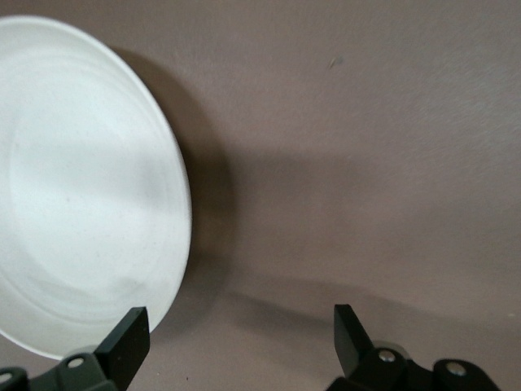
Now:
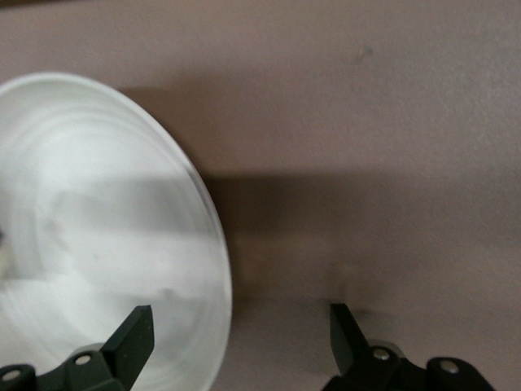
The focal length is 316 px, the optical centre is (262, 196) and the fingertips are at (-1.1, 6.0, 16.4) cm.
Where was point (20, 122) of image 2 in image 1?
[8, 59]
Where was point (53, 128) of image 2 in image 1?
[40, 70]
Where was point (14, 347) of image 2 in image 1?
out of view
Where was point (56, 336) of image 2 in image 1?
[17, 267]
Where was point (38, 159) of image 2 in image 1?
[21, 98]
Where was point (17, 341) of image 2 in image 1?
out of view
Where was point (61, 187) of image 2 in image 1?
[41, 129]
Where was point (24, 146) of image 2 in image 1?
[9, 83]
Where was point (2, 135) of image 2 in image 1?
out of view
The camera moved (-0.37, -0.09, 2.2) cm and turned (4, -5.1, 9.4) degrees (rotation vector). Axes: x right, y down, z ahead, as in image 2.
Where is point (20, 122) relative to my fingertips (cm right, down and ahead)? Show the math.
Same point in image 1: (8, 59)
Lens distortion: small
Corrected for the turn = (8, 59) rotated by (-4, 5.1, -9.4) degrees = (41, 129)
Shift in x = 41 - 20 = 21 px
Pixels from centre = 41 - 262 = -221 px
Depth = (focal length * move right - pixels from centre * move ahead) / shift = (316 * (-0.37) - (-221) * 2.2) / 21 = (-116.92 - (-486.2)) / 21 = 369.28 / 21 = 17.6 cm
Right of the camera = (x - centre x) * depth / focal length = (20 - 262) * 17.6 / 316 = -13.5 cm
Down from the camera = (y - centre y) * depth / focal length = (122 - 196) * 17.6 / 316 = -4.1 cm
From the fingertips = (right, down, depth) - fingertips = (-13.5, -4.1, 17.6) - (-1.1, 6.0, 16.4) = (-12.4, -10.1, 1.2) cm
Would closing now pinch that exact spot? no
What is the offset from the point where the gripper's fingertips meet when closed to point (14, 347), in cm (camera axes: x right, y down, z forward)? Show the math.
Same point in image 1: out of view, so can't triangulate
Estimated depth ~ 21.4 cm
Right of the camera ~ -17.0 cm
Down from the camera ~ 10.3 cm
From the fingertips = (right, down, depth) - fingertips = (-17.0, 10.3, 21.4) - (-1.1, 6.0, 16.4) = (-15.9, 4.3, 5.0) cm
Would closing now pinch that exact spot? no
